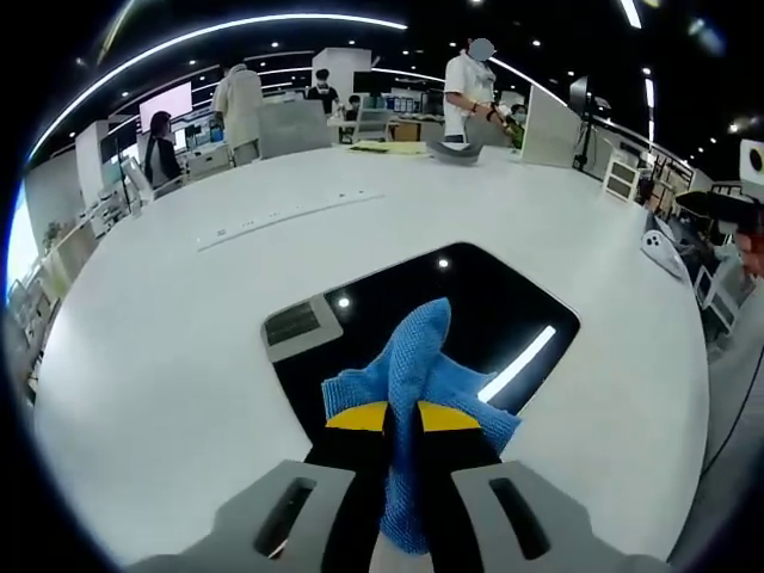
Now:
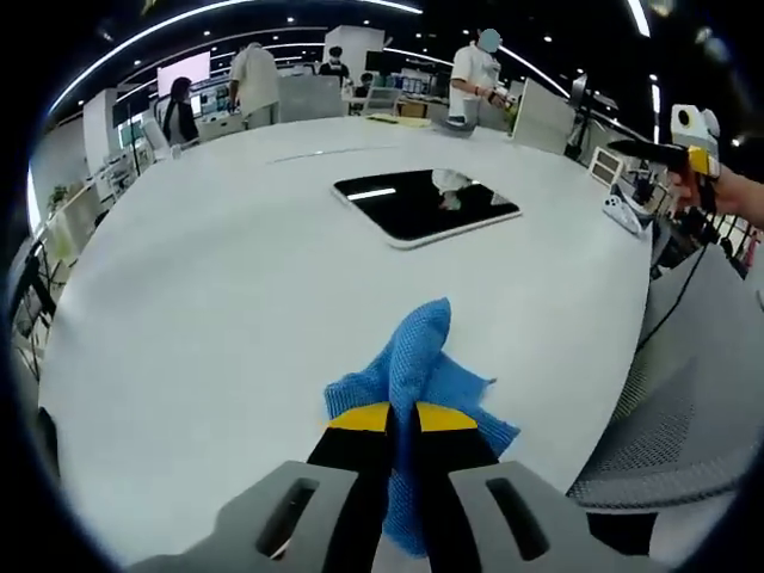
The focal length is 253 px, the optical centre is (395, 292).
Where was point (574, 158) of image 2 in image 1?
[581, 169]
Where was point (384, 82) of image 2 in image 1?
[375, 104]
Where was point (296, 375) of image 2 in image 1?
out of view
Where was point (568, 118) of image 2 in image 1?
[575, 128]
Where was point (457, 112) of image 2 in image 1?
[454, 130]
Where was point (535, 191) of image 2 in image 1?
[581, 254]
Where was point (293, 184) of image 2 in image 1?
[213, 309]
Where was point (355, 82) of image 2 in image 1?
[345, 105]
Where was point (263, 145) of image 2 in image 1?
[215, 203]
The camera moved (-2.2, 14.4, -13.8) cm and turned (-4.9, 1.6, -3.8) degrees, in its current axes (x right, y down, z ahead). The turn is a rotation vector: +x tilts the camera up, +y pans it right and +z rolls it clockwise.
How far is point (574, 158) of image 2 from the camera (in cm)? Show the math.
Match in image 1: (581, 169)
Lens distortion: too large to triangulate
Estimated depth: about 147.8 cm
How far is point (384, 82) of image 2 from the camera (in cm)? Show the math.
Match in image 1: (375, 104)
Lens distortion: too large to triangulate
Estimated depth: about 298.3 cm
